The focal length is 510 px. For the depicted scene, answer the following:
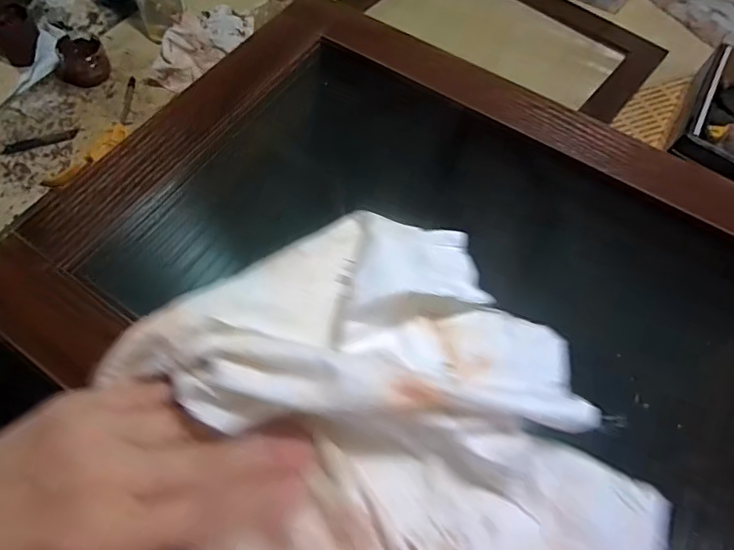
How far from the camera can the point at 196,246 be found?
1.304ft

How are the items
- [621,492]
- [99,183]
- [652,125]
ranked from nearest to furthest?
[621,492]
[99,183]
[652,125]

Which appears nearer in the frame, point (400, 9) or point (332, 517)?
point (332, 517)

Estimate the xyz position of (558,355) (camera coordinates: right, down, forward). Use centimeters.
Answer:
(10.2, 4.2, 29.0)

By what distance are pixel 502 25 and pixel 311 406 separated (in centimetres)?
84.4

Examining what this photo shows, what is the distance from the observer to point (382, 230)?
11.46 inches

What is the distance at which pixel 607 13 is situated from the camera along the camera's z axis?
89.5 cm

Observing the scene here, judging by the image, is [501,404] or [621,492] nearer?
[501,404]

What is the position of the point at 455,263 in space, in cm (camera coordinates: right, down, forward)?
(5.0, -0.8, 30.3)

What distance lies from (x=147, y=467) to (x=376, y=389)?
0.104 meters

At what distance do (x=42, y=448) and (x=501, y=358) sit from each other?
220 mm

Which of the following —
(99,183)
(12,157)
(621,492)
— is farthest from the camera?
(12,157)

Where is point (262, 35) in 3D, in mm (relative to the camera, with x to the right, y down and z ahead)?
(-83, -188, 379)

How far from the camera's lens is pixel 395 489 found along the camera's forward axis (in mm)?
253

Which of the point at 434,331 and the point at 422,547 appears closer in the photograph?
the point at 422,547

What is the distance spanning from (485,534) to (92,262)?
0.253 metres

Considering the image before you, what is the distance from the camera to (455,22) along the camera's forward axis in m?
0.842

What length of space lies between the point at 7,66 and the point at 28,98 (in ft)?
0.363

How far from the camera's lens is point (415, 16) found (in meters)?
0.827

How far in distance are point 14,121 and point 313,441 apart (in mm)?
695

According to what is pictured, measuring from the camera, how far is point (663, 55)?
0.862 metres

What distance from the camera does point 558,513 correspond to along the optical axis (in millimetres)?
259

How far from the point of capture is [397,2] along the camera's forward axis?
0.836m
